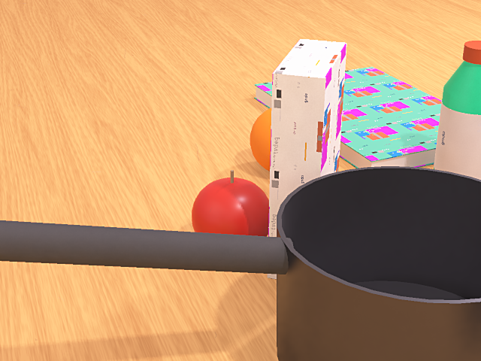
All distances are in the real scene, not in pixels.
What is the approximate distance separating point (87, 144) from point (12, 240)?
42.6cm

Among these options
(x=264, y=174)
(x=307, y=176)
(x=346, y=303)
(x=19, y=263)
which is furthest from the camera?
(x=264, y=174)

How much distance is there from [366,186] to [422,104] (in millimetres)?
367

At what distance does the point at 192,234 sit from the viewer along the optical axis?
1.510 feet

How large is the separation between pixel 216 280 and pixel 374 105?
0.374m

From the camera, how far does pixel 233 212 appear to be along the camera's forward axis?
0.609 metres

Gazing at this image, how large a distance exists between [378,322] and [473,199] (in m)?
0.164

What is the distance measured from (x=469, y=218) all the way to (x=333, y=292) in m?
0.167

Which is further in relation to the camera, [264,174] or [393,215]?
[264,174]

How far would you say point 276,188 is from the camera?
579mm

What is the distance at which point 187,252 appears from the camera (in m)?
0.453

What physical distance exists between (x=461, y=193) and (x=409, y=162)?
234 mm

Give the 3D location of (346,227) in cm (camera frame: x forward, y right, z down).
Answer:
(57.9, 7.5, 3.3)

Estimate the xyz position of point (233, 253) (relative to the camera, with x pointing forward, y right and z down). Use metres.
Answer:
(0.461, -0.004, 0.041)

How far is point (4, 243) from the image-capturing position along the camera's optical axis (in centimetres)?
42.5

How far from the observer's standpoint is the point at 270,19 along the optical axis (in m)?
1.317

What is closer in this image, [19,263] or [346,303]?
[346,303]

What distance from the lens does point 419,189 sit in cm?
57.1

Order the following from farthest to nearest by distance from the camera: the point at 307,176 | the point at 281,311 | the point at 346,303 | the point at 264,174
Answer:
1. the point at 264,174
2. the point at 307,176
3. the point at 281,311
4. the point at 346,303

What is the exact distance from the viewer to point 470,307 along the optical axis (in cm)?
41.9

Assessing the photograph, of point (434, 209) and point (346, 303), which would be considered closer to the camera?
point (346, 303)

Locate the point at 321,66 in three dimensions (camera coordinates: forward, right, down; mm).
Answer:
(556, 55, -78)

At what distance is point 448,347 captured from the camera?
430 mm
